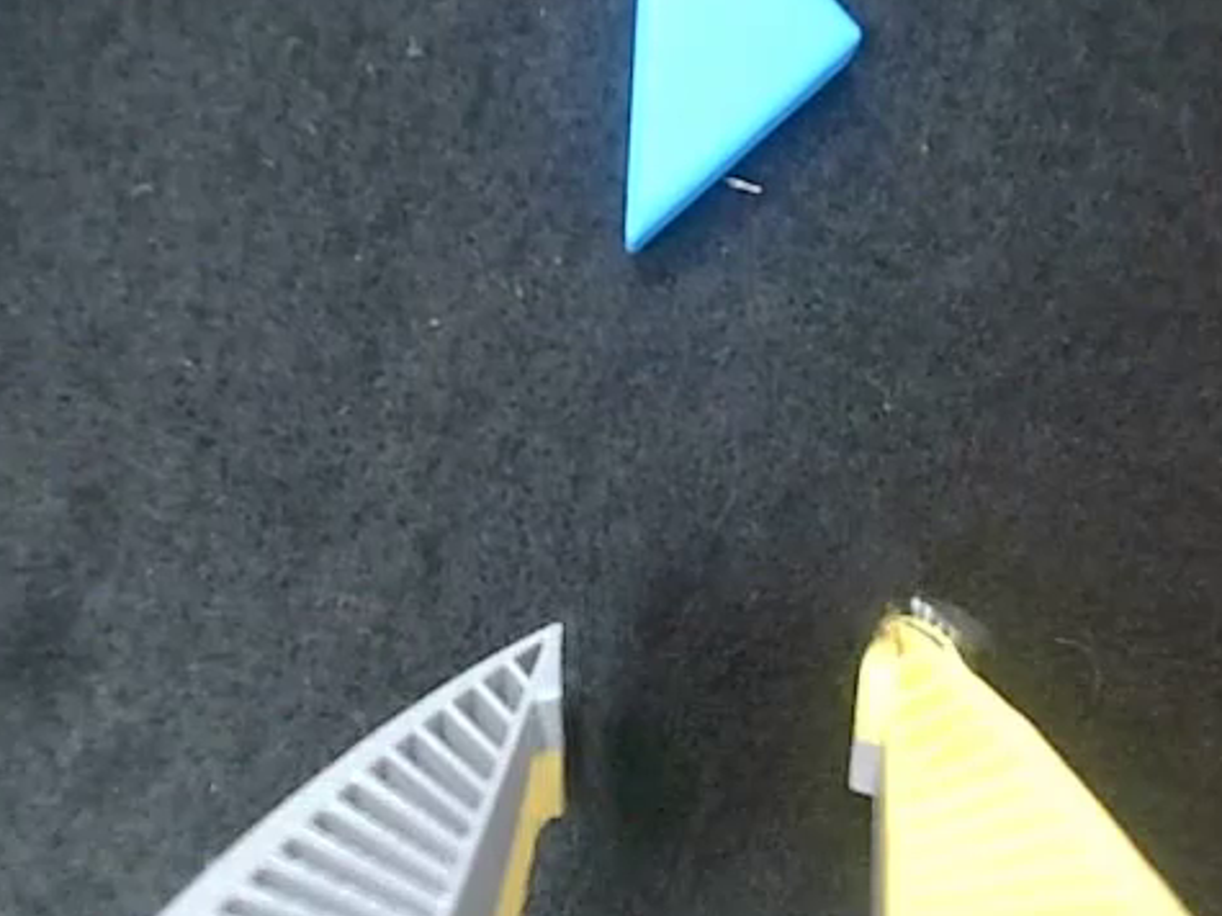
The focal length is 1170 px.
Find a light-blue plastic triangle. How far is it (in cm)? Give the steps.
Pixel: (719, 50)
Endpoints: (632, 64), (835, 75)
Apparent size = √((835 − 632)² + (75 − 64)²) = 203 px
Physical size ≈ 2.3 cm
Distance = focal length × physical size ÷ apparent size = 1170 × 2.3 ÷ 203 = 13.3 cm
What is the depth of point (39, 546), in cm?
14.1
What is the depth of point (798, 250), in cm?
13.8
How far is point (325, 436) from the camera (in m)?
0.14
